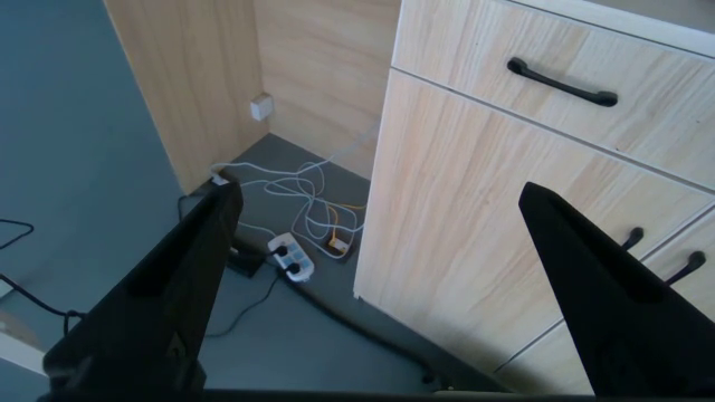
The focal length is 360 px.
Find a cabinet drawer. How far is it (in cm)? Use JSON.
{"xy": [460, 37], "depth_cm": 46.3}
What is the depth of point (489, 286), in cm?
74.1
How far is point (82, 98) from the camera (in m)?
1.57
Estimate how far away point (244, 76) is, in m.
1.19
